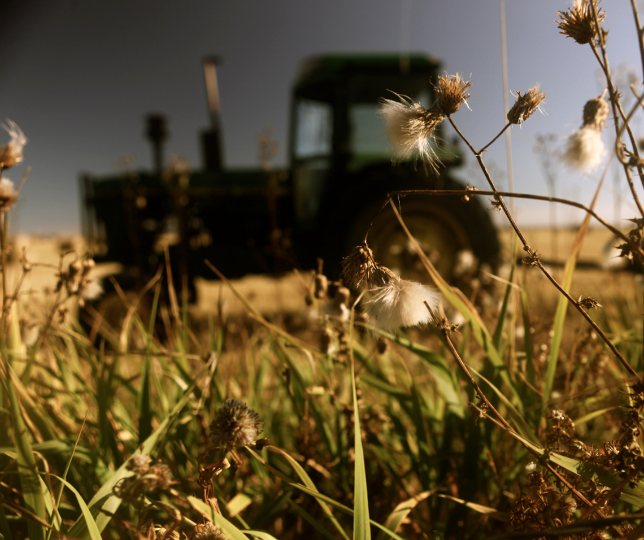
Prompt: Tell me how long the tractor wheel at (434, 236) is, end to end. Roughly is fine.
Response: 1.3 m

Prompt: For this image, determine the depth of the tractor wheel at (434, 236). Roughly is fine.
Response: 4.4 m

